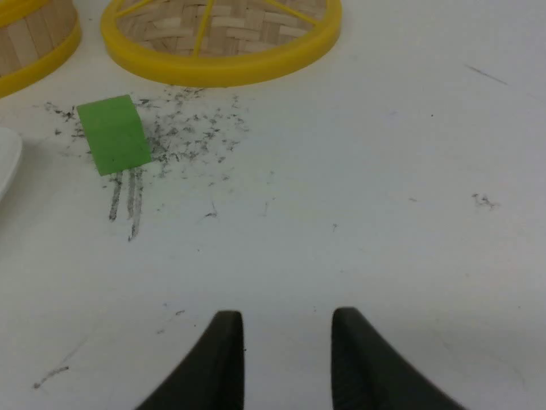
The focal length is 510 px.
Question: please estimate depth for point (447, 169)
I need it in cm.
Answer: 29.2

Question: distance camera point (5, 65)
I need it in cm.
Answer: 34.5

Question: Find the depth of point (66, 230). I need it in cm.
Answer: 26.2

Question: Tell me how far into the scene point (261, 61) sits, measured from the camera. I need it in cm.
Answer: 35.7

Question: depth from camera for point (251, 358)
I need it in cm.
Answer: 20.9

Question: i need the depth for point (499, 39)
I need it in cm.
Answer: 40.1

